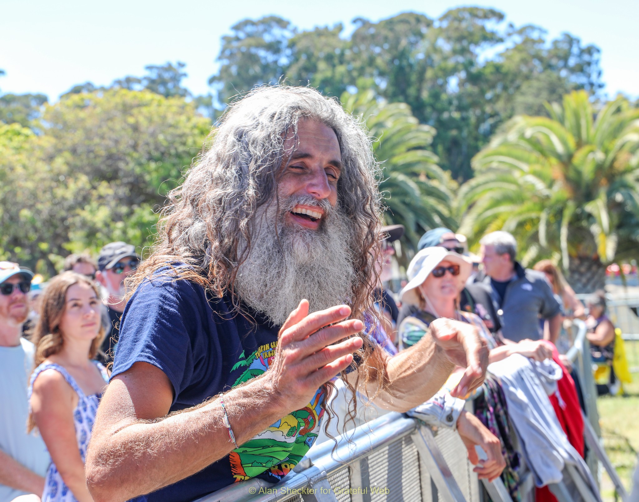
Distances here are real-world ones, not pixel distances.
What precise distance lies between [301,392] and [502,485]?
195 cm

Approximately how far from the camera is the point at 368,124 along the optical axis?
787 inches

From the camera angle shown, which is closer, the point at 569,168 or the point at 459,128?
the point at 569,168

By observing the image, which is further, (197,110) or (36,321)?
(197,110)

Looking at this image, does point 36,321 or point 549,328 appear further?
point 549,328

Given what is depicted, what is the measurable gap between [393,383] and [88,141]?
76.9ft

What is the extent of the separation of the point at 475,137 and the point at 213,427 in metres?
51.9

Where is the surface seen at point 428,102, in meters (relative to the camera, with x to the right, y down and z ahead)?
(9.89, -13.40, 48.66)

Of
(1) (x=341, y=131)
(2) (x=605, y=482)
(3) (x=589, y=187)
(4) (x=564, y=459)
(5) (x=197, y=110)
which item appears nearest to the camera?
(1) (x=341, y=131)

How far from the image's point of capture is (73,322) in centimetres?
302

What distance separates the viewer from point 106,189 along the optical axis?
21672mm

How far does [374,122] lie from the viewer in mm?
20297

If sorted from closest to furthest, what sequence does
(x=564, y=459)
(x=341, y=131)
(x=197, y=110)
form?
(x=341, y=131) → (x=564, y=459) → (x=197, y=110)

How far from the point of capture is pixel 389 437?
1.98 meters

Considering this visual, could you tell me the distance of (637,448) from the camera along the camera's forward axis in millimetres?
5805

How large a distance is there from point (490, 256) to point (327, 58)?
5235 cm

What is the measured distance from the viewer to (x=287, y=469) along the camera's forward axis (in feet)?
5.23

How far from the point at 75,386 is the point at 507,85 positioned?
5808cm

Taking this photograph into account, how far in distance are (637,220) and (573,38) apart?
171 ft

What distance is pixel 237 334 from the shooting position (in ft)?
4.87

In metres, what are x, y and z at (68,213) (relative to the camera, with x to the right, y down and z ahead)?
(-9.78, -1.44, 20.94)

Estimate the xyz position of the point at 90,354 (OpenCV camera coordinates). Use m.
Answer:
(-1.31, 0.59, 3.08)

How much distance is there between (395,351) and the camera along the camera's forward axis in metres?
2.49
